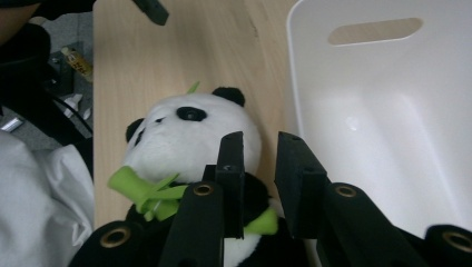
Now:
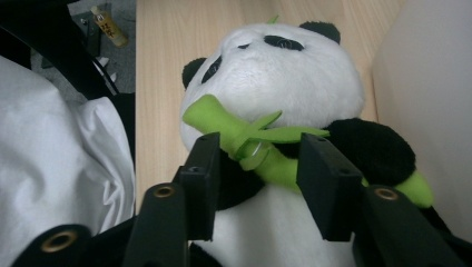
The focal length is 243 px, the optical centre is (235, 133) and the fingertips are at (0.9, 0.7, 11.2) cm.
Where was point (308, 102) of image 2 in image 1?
[203, 161]
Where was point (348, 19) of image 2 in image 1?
[268, 71]
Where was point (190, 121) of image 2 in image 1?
[112, 187]
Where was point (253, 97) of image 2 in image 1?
[161, 162]
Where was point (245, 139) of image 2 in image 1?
[146, 199]
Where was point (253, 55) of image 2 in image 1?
[161, 130]
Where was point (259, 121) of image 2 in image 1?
[160, 184]
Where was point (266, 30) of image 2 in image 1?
[180, 103]
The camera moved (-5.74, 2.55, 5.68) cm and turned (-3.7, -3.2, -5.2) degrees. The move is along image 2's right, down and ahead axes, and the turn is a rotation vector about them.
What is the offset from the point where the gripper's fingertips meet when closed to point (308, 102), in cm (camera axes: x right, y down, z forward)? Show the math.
Same point in image 1: (203, 161)
Lens distortion: small
Corrected for the turn = (203, 161) rotated by (3.7, 3.2, 5.2) degrees = (215, 143)
Parallax in x = 215 − 308 = -93 px
Pixels from centre = 215 − 235 = -20 px
Depth = (focal length × move right − pixels from centre × move ahead) ÷ parallax = (243 × (-5.74) − (-20) × 5.68) ÷ (-93) = (-1394.82 − (-113.6)) ÷ (-93) = -1281.22 ÷ (-93) = 13.8 cm
Right of the camera = (x − centre x) × depth ÷ focal length = (308 − 235) × 13.8 ÷ 243 = 4.1 cm
Down from the camera = (y − centre y) × depth ÷ focal length = (102 − 133) × 13.8 ÷ 243 = -1.8 cm
From the fingertips = (right, down, depth) − fingertips = (4.1, -1.8, 13.8) − (0.9, 0.7, 11.2) = (3.2, -2.5, 2.6) cm
Between the fingers? no
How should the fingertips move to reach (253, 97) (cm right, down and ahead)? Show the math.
Same point in image 1: (161, 162)
Lens distortion: small
Corrected for the turn = (161, 162) rotated by (3.7, 3.2, 5.2) degrees = (174, 140)
Parallax in x = 174 − 253 = -79 px
Pixels from centre = 174 − 235 = -61 px
Depth = (focal length × move right − pixels from centre × move ahead) ÷ parallax = (243 × (-5.74) − (-61) × 5.68) ÷ (-79) = (-1394.82 − (-346.48)) ÷ (-79) = -1048.34 ÷ (-79) = 13.3 cm
Right of the camera = (x − centre x) × depth ÷ focal length = (253 − 235) × 13.3 ÷ 243 = 1.0 cm
Down from the camera = (y − centre y) × depth ÷ focal length = (97 − 133) × 13.3 ÷ 243 = -2.0 cm
From the fingertips = (right, down, depth) − fingertips = (1.0, -2.0, 13.3) − (0.9, 0.7, 11.2) = (0.1, -2.7, 2.1) cm
Between the fingers? no
